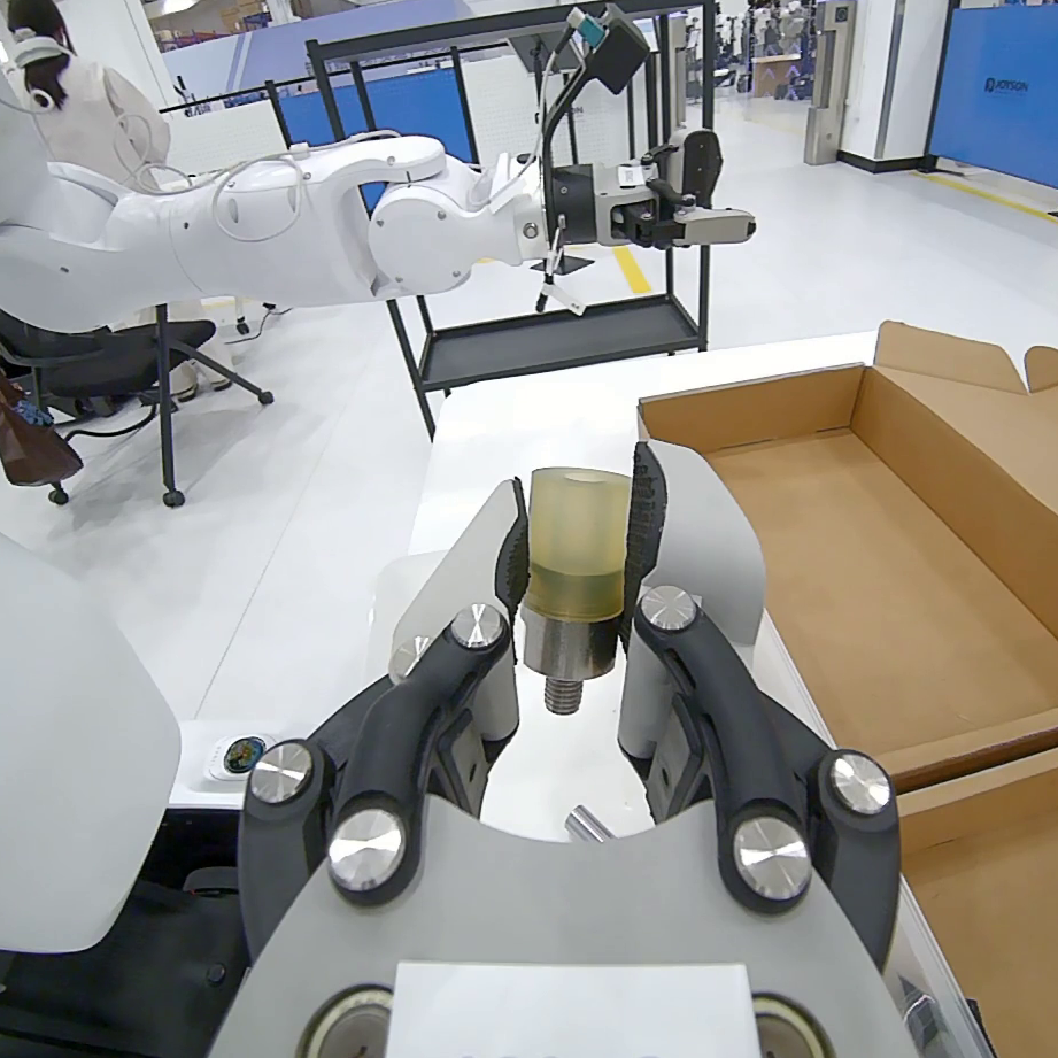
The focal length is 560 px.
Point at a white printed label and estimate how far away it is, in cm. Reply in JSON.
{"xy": [472, 1029], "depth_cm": 4.7}
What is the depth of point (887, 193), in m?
3.331
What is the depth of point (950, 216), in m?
2.934
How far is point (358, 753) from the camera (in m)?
0.070
